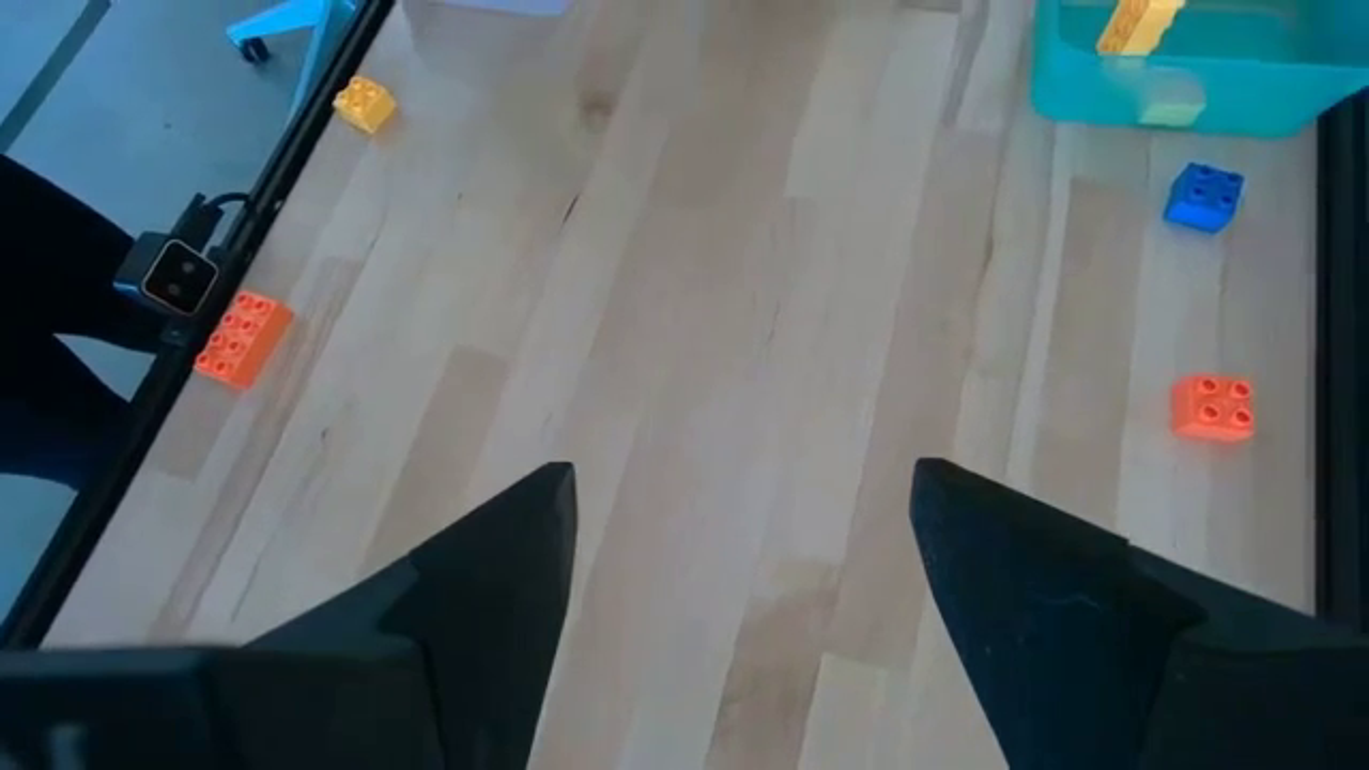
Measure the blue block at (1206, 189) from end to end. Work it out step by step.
True span ≈ 3.8 cm
Edge pixels: (1196, 227), (1213, 167)
Span in pixels = √((1213 − 1196)² + (227 − 167)²) = 62 px
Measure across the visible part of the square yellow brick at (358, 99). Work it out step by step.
True span ≈ 3.8 cm
Edge pixels: (344, 88), (385, 119)
Span in pixels = √((385 − 344)² + (119 − 88)²) = 51 px
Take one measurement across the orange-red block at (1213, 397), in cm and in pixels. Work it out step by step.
True span ≈ 3.7 cm
Edge pixels: (1213, 375), (1213, 439)
Span in pixels = 439 − 375 = 64 px
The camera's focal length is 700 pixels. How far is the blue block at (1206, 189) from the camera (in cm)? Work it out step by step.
Depth = focal length × true span / span in pixels = 700 × 3.8 / 62 = 42.9 cm
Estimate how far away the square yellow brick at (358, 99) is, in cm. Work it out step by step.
Depth = focal length × true span / span in pixels = 700 × 3.8 / 51 = 52.2 cm
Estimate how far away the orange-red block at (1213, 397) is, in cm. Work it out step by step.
Depth = focal length × true span / span in pixels = 700 × 3.7 / 64 = 40.5 cm
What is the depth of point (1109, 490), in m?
0.400
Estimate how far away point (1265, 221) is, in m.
0.446
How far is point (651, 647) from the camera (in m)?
0.398
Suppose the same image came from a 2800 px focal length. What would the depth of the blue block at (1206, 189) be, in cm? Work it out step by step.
Depth = focal length × true span / span in pixels = 2800 × 3.8 / 62 = 171.6 cm
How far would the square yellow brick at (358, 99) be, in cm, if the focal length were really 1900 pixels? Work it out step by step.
Depth = focal length × true span / span in pixels = 1900 × 3.8 / 51 = 141.6 cm
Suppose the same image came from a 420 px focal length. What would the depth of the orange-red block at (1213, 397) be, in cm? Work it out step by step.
Depth = focal length × true span / span in pixels = 420 × 3.7 / 64 = 24.3 cm
